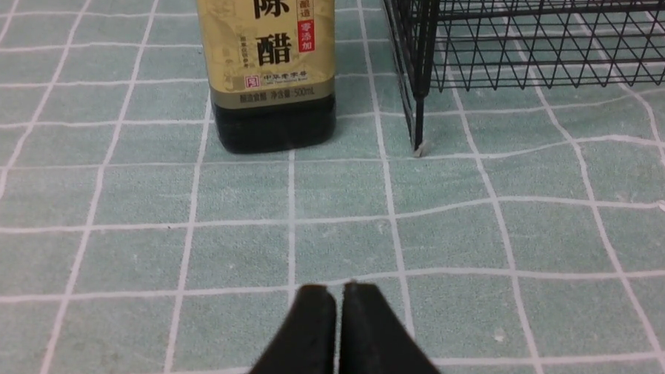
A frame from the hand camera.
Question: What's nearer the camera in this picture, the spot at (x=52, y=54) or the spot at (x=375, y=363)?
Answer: the spot at (x=375, y=363)

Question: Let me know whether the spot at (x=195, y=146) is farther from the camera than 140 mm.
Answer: yep

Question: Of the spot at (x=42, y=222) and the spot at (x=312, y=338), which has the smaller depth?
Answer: the spot at (x=312, y=338)

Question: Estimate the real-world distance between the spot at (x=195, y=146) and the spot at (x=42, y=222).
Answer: 85 mm

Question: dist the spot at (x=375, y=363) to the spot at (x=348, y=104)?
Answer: 314 mm

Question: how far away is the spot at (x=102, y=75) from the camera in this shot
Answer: 401 mm

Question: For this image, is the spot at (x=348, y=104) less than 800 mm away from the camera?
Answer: yep

